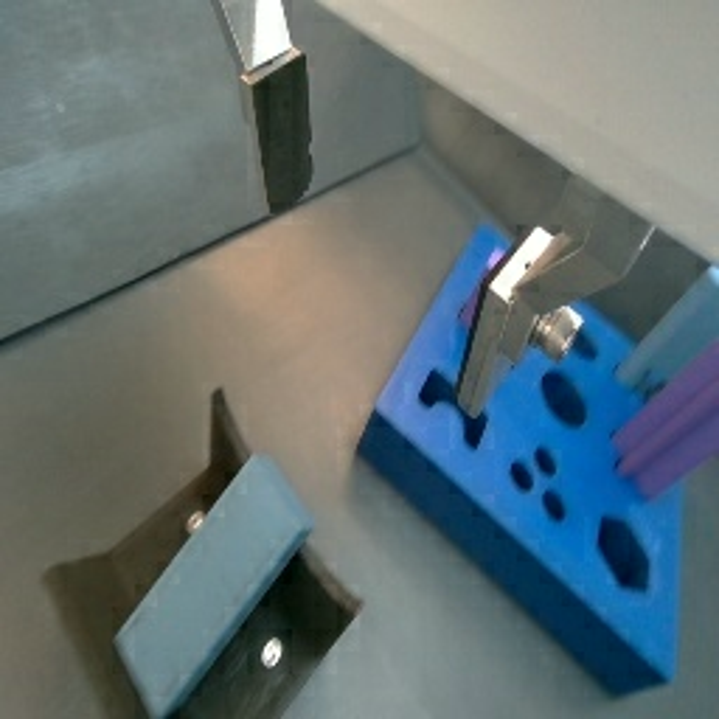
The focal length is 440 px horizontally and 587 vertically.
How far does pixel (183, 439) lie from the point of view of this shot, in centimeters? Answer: Approximately 31.2 cm
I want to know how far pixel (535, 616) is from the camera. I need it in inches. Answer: Approximately 12.5 in
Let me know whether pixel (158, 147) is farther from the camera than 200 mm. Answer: Yes
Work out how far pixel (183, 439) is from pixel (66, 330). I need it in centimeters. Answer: Approximately 11.2 cm
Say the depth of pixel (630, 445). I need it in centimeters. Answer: Approximately 34.3 cm
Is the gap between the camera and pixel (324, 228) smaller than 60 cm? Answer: Yes
